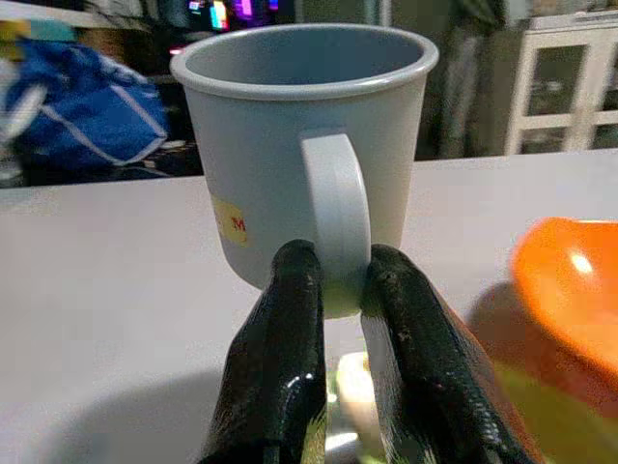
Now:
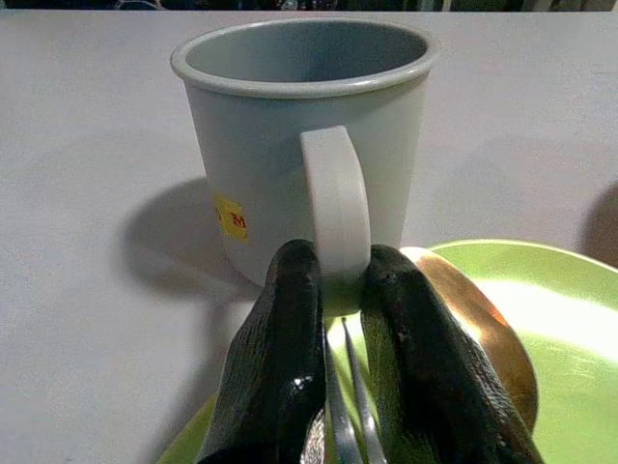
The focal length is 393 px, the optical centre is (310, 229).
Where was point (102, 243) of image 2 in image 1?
[182, 369]
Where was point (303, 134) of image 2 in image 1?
moved
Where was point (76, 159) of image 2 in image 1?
[144, 314]
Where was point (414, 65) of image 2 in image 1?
on the gripper
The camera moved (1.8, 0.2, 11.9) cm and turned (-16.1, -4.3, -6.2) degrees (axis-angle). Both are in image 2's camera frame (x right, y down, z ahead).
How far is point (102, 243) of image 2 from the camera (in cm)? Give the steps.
Match in image 1: (182, 369)
Lens distortion: small
Corrected for the turn = (182, 369) rotated by (16.1, 4.3, 6.2) degrees = (212, 240)
Parallax in x = 212 - 102 = 110 px
Pixels from centre = 212 - 310 = -98 px
Depth = (focal length · move right - pixels from centre · move ahead) / parallax = (393 · 1.8 - (-98) · 11.9) / 110 = (707.4 - (-1166.2)) / 110 = 1873.6 / 110 = 17.0 cm
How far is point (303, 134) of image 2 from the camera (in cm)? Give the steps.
Match in image 1: it moved, so can't triangulate
Depth by eye ≈ 10.3 cm
